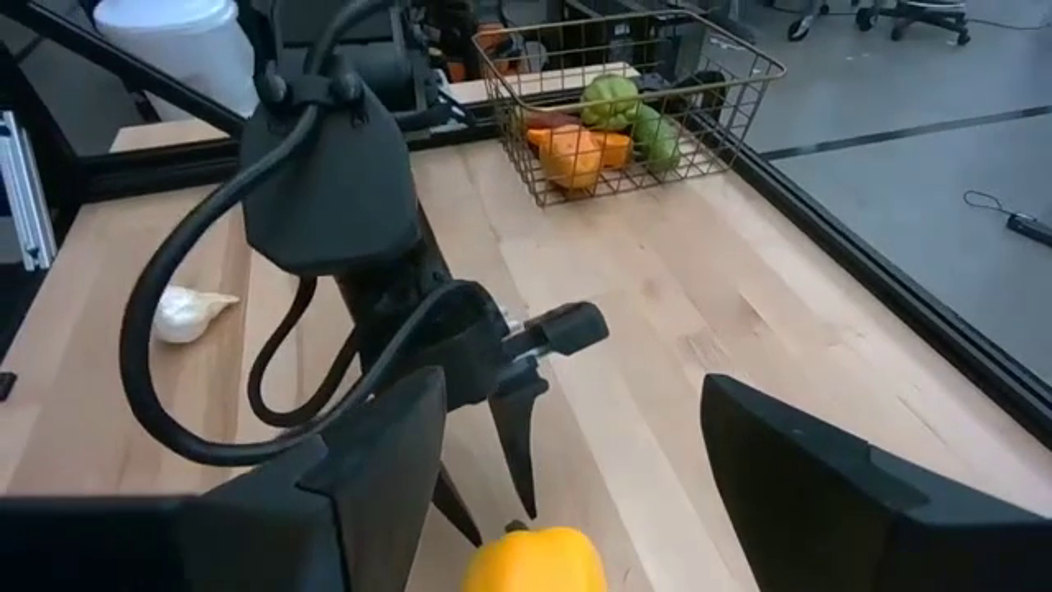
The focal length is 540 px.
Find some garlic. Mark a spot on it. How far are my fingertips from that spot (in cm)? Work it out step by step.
Where the fingertips would meet: at (583, 389), depth ≈ 10.9 cm
Garlic: at (188, 309), depth ≈ 41.8 cm
Ahead = object depth − fingertip depth = 41.8 − 10.9 = 30.9 cm
Right of the fingertips ≈ -28.1 cm
Down from the fingertips ≈ -1.0 cm
Total distance = √(ahead² + right² + down²) = √(30.9² + (-28.1)² + (-1.0)²) = 41.8 cm
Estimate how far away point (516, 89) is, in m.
0.77
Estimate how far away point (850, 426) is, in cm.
37.9
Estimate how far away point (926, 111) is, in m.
2.63
